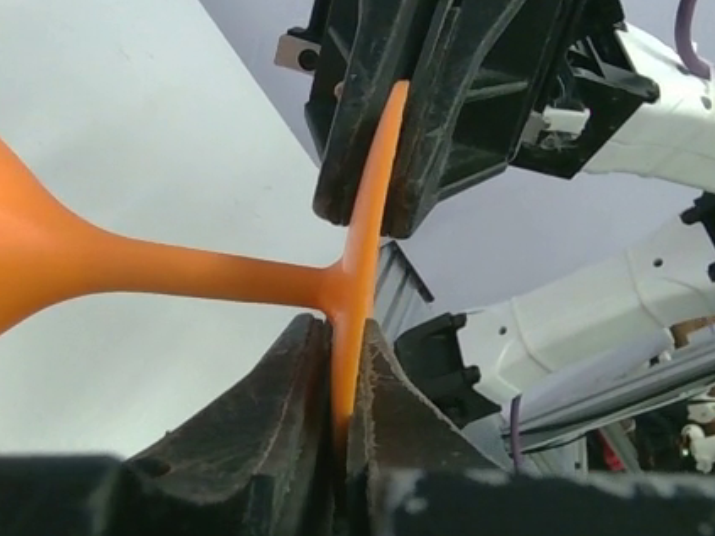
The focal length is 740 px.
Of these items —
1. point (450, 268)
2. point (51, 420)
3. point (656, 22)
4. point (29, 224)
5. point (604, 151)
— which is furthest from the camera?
point (450, 268)

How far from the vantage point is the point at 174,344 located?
529 millimetres

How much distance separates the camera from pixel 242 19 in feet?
2.676

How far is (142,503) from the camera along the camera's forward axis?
39 mm

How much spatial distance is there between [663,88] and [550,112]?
0.075 m

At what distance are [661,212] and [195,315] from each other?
0.527 meters

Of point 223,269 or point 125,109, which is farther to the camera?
point 125,109

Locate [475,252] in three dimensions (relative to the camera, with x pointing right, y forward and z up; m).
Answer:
(0.142, 0.880, 0.019)

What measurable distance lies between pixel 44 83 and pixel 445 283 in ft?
1.739

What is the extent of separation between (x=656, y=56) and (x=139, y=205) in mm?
384

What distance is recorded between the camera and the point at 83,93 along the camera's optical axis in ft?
1.850

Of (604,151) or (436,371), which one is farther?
(436,371)

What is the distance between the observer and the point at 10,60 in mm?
516

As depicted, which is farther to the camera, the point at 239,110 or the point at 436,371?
the point at 239,110

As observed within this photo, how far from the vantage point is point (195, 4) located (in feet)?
2.530

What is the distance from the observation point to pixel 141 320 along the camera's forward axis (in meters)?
0.511

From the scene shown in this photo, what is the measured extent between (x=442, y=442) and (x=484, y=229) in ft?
2.610

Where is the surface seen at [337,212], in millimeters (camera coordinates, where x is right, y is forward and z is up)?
(-4, 161, 12)

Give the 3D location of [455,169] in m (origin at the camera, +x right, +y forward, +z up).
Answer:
(0.026, 0.195, 0.026)

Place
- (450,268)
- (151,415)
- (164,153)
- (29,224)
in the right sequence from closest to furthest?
(29,224)
(151,415)
(164,153)
(450,268)

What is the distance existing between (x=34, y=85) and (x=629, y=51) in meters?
0.409

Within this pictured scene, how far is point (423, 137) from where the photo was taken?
0.483ft

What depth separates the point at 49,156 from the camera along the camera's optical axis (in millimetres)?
507
